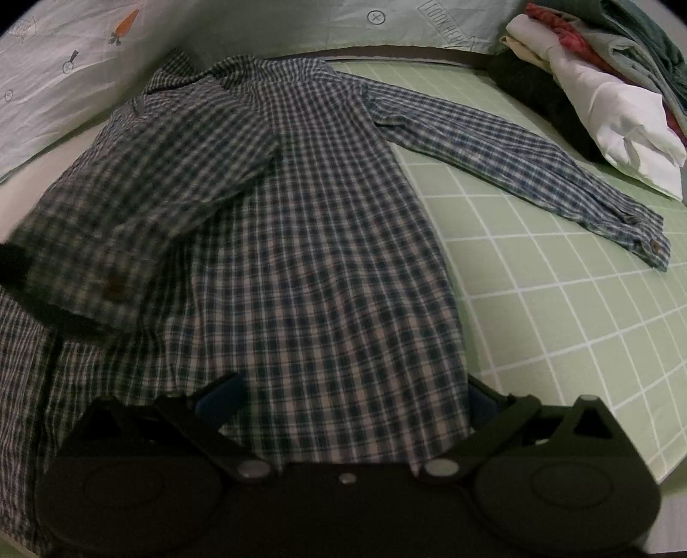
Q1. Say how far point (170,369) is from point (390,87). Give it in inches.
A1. Around 15.0 inches.

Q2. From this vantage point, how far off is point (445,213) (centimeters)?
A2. 21.3 centimeters, roughly.

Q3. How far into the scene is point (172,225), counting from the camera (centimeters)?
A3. 16.9 centimeters from the camera.

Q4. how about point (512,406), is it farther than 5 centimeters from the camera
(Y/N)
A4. Y

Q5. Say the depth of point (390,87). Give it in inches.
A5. About 13.1 inches from the camera.

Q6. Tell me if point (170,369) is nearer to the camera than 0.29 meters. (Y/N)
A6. Y

